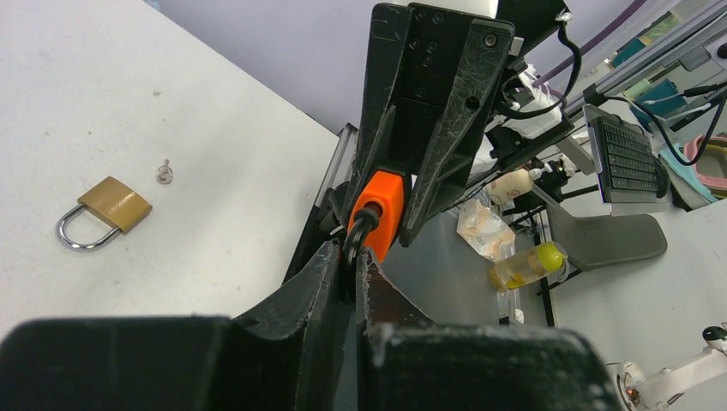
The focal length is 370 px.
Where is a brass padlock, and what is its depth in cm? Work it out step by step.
Location: (112, 201)
Endpoints: (84, 194), (115, 235)
Span in pixels = √((115 - 84)² + (235 - 194)²) = 51 px
Physical span ≈ 6.2 cm
Depth = focal length × physical span / span in pixels = 370 × 6.2 / 51 = 45.0 cm
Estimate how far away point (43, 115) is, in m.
0.48
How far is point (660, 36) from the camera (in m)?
0.57
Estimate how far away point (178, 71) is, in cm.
65.0
